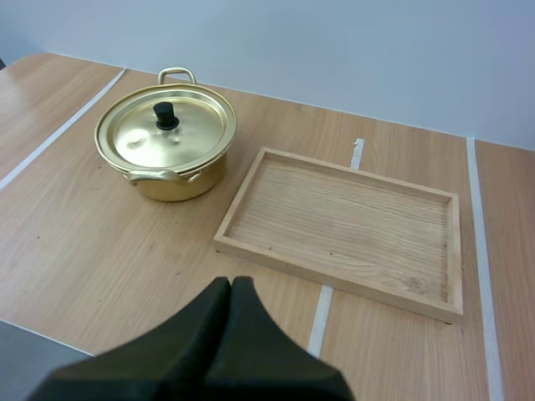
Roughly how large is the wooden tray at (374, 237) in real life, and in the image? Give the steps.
Actual size ~ 26.0 cm
Opposite edges: (237, 193), (460, 260)
Size in the image = sqrt((460 - 237)**2 + (260 - 193)**2) = 233 px
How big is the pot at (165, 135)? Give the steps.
Actual size ~ 16.9 cm
Opposite edges: (126, 96), (220, 178)
Size in the image = sqrt((220 - 126)**2 + (178 - 96)**2) = 125 px
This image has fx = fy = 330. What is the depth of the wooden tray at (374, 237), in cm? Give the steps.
Distance from the camera = focal length * actual size / size in the image = 330 * 26.0 / 233 = 36.8 cm
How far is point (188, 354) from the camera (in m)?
0.06
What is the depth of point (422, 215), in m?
0.40
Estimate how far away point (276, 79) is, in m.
0.53
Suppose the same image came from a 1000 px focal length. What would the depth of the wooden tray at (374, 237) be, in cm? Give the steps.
Distance from the camera = focal length * actual size / size in the image = 1000 * 26.0 / 233 = 111.6 cm
